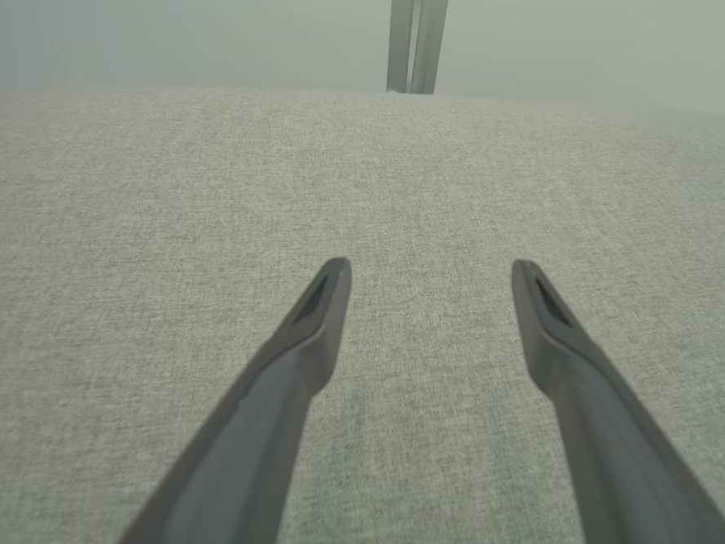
the surface at (537, 372) distance from lens:
3.1 in
the surface at (642, 193) depth value:
8.9 in
camera-to-surface at (647, 163) distance:
10.0 in
sensor-to-surface at (69, 53) distance:
22.4 in
distance from camera to the surface at (54, 37):
21.8 in
spatial distance the surface at (432, 537) to the surface at (511, 254):
4.8 in
Euclidean distance the surface at (642, 193) to the surface at (647, 163):
1.9 in
